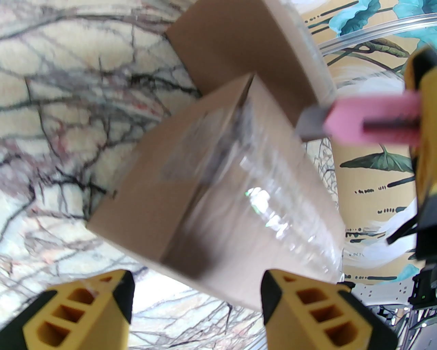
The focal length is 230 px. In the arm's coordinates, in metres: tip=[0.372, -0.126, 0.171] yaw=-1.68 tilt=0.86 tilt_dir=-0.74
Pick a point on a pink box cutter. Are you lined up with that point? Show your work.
Pink box cutter: pixel (371, 120)
Going straight down, the gripper lands at: (186, 273)
Offset right in the picture ≈ 0.033 m
Offset up in the picture ≈ 0.056 m
Picture right, in the arm's axes = (cos(yaw), sin(yaw)) = (cos(-1.68), sin(-1.68)) = (-0.109, -0.994)
Picture up, in the arm's axes = (-sin(yaw), cos(yaw)) = (0.994, -0.109)
Move = offset right · picture right + offset up · picture up = 0.033 · (-0.109, -0.994) + 0.056 · (0.994, -0.109) = (0.052, -0.039) m
Goal = tip + move = (0.372, -0.126) + (0.052, -0.039) = (0.424, -0.165) m
Distance to move = √(0.052² + (-0.039)²) = 0.065 m
Lined up (within 0.02 m)? 0.065 ≥ 0.02, so no
